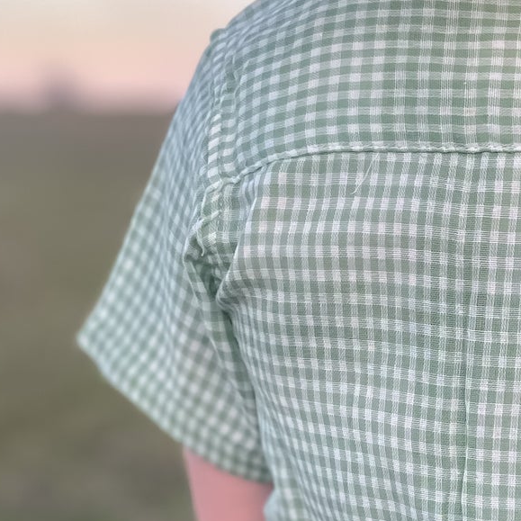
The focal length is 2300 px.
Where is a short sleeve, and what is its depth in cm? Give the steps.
Pixel: (180, 302)
Edges: (186, 446), (212, 38)
Size in the image = √((212 − 186)² + (446 − 38)²) = 409 px
Real size ≈ 15.7 cm
Depth = focal length × real size / size in the image = 2300 × 15.7 / 409 = 88.3 cm
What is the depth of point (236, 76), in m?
0.810
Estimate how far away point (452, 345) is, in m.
0.784
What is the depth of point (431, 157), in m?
0.774
